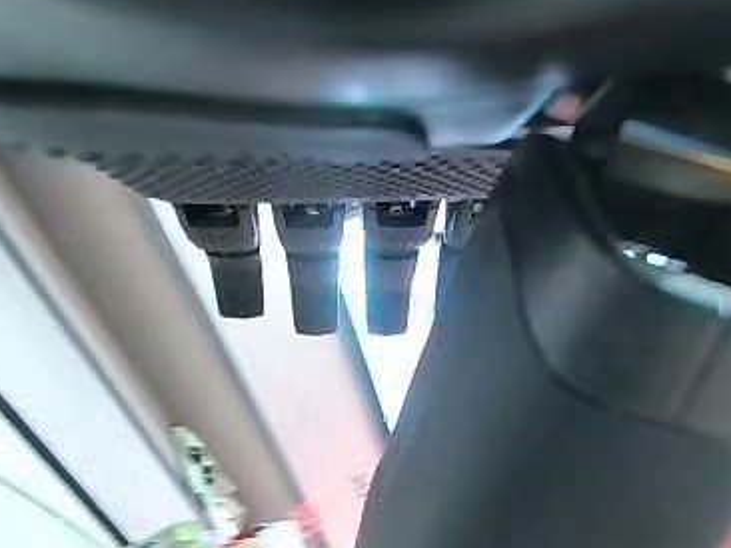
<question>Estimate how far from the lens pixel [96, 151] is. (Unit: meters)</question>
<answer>About 0.067 m.</answer>
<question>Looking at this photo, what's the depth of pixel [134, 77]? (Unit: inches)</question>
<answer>2.1 in.</answer>
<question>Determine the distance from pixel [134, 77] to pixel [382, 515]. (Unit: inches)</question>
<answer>2.2 in</answer>
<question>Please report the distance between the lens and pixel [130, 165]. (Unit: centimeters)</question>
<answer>Somewhere near 7.5 cm.</answer>
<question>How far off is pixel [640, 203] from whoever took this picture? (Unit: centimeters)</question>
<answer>About 5.8 cm from the camera.</answer>
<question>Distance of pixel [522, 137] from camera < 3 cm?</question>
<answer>no</answer>
